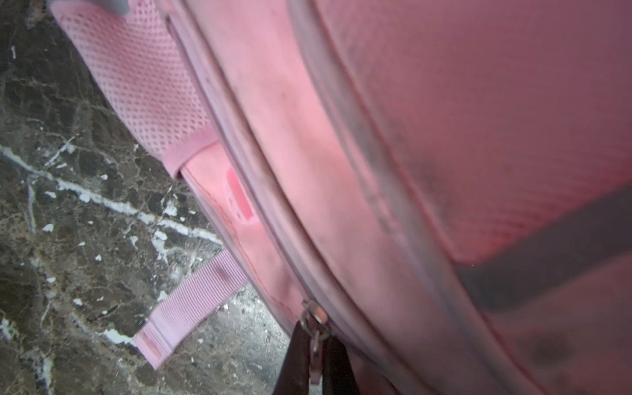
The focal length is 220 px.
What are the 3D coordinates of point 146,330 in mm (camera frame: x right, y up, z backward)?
(-115, -81, -153)

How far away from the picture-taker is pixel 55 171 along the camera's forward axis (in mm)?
162

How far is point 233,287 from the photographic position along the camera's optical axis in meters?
0.144

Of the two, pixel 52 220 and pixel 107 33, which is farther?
pixel 52 220

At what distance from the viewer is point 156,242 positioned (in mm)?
153

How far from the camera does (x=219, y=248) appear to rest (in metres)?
0.148

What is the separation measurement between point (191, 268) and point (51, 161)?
0.131 meters

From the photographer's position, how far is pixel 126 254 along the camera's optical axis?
15.5 cm

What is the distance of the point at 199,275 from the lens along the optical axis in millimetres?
146

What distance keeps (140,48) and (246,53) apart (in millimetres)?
105

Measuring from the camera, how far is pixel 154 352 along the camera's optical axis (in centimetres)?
15.2

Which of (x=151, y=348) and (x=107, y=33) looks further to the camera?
(x=151, y=348)

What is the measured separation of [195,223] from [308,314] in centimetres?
10.5

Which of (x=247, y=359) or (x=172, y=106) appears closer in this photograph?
(x=172, y=106)

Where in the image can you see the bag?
(445, 137)

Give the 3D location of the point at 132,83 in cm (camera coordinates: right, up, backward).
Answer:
(-9.7, 6.1, -11.9)

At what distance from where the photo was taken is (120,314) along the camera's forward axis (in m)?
0.156

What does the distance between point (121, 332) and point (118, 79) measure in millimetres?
155
